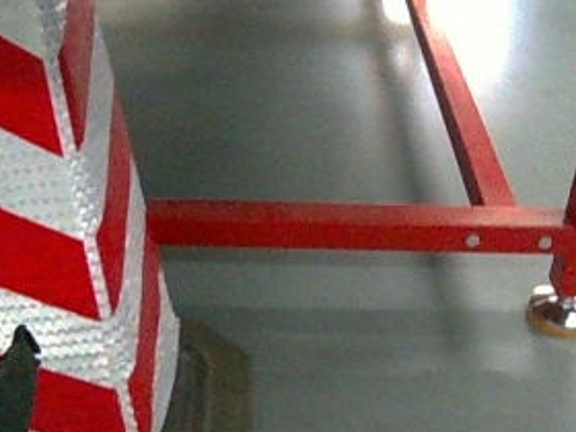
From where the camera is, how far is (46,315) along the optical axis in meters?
0.593

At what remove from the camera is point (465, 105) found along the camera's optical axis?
1.140 metres

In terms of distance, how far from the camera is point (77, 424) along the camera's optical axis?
0.640m

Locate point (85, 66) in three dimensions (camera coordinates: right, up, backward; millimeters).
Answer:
(-143, 105, -575)

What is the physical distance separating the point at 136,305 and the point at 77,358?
6.9 centimetres

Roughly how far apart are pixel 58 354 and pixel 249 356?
304 mm

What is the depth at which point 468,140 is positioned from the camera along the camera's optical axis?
1.061 meters

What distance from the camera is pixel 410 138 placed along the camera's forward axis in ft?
4.450

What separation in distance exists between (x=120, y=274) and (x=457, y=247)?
0.424 m

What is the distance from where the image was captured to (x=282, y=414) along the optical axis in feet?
2.801

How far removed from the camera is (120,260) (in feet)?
2.042

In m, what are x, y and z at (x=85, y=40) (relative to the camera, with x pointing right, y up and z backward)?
(-0.144, 0.126, -0.581)

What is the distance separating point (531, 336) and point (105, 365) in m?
0.545

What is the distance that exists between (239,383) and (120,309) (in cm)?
26.4

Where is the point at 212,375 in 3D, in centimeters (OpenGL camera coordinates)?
(-7.8, -16.4, -85.2)

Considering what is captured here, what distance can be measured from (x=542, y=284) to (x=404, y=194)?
25.2 centimetres

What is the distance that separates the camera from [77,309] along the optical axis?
594 millimetres

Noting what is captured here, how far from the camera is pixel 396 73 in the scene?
159.1 centimetres
